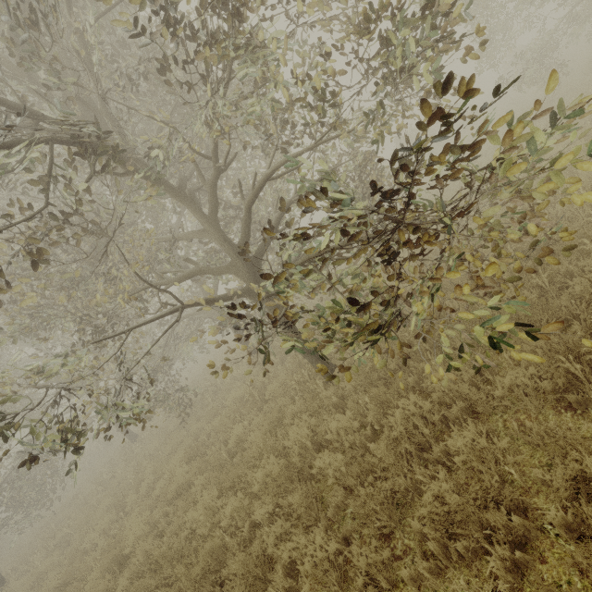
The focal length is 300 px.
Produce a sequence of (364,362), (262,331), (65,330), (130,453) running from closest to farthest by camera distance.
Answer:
1. (262,331)
2. (364,362)
3. (65,330)
4. (130,453)

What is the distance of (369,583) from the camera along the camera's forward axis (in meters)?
3.14

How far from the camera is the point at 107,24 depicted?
7.10 m

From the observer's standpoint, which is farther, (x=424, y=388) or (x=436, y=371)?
(x=424, y=388)

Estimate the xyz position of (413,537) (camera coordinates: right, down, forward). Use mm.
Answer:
(1297, 2681, 3281)

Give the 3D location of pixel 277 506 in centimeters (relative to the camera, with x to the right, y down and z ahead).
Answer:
(-30, 355, 499)

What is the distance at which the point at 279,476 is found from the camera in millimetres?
4750

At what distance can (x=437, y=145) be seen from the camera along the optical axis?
78.7 ft

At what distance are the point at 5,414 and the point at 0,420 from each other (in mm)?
180

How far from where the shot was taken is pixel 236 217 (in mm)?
8992

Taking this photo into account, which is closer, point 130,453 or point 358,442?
point 358,442

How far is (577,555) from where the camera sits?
2.10 meters

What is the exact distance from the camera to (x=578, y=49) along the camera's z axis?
1795 cm

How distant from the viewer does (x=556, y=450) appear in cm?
300

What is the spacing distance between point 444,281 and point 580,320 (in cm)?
236

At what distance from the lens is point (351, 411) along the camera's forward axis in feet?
17.5

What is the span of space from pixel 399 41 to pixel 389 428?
4805 mm

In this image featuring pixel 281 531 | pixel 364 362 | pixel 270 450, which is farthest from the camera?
pixel 270 450

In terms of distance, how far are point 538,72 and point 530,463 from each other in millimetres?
15970

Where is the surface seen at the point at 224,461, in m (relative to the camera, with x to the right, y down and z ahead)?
(-1.81, 4.17, 7.48)

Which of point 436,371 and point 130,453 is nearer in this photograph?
point 436,371

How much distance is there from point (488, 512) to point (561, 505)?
22.6 inches

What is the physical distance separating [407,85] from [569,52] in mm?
24891
